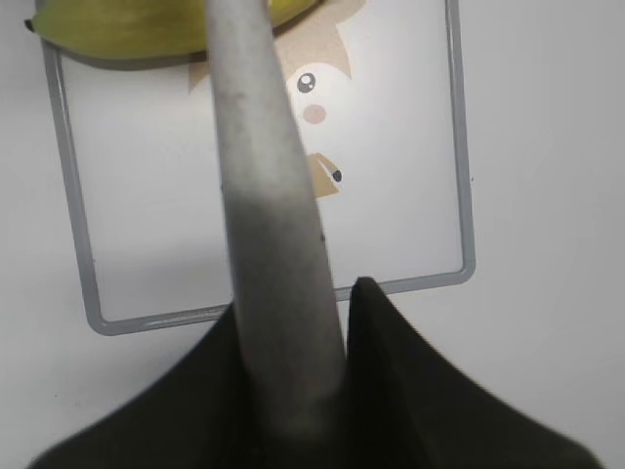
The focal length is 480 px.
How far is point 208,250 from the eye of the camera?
0.269 m

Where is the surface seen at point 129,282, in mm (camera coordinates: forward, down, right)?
(266, 37, -102)

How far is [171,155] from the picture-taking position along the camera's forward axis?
26.1 cm

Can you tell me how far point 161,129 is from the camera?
0.851 ft

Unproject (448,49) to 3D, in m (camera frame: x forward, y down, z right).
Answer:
(0.272, -0.094, 0.076)

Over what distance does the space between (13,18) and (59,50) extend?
29 mm

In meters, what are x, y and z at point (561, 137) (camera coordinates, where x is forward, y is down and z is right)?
(0.286, -0.047, 0.146)

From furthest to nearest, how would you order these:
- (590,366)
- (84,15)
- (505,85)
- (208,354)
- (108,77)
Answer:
1. (590,366)
2. (505,85)
3. (108,77)
4. (84,15)
5. (208,354)

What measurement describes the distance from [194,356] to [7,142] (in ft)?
0.755

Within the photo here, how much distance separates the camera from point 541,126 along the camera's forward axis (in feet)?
0.932

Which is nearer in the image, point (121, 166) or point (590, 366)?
point (121, 166)

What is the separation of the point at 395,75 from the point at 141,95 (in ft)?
0.456

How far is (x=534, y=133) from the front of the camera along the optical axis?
284 millimetres

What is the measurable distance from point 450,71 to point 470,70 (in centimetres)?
1.2

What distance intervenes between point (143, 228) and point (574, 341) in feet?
0.883

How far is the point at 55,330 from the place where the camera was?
10.56 inches

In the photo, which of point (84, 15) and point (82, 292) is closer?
point (84, 15)

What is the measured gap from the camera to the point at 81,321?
270 millimetres

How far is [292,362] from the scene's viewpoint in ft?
0.288

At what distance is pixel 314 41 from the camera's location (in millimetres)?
263

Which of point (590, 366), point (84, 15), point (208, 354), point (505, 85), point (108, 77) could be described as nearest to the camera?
point (208, 354)

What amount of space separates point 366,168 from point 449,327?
0.111 meters
